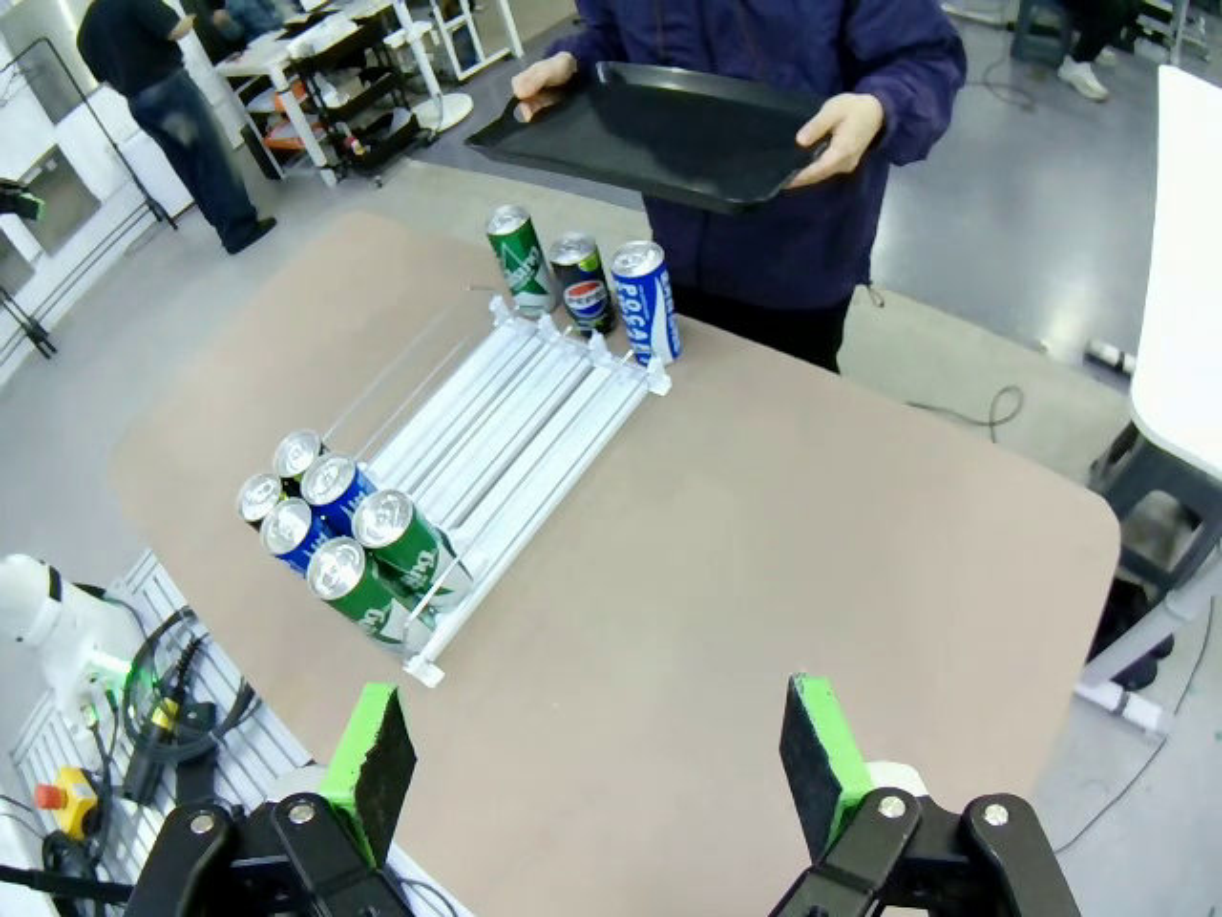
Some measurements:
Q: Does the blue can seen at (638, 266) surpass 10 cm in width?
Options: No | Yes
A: No
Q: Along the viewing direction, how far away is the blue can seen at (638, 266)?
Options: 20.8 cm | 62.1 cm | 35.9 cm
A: 62.1 cm
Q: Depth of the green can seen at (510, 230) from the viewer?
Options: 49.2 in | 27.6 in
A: 27.6 in
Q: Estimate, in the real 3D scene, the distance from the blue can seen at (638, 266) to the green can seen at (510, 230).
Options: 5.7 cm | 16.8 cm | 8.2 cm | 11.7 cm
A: 16.8 cm
